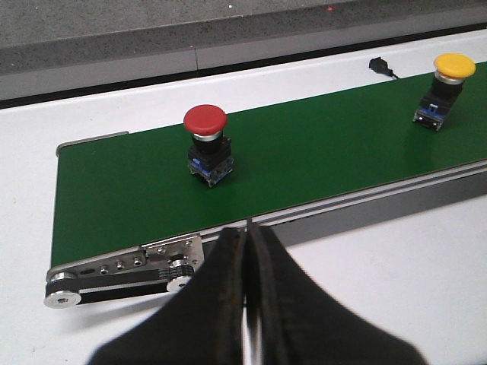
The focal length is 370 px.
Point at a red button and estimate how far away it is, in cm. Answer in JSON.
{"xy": [203, 119], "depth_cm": 31.9}
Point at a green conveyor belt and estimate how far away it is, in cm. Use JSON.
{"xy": [127, 193], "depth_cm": 37.3}
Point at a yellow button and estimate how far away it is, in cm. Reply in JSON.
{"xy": [452, 65], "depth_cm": 36.6}
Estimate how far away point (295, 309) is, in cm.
6.8
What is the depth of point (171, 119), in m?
0.554
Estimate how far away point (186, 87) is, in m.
0.607
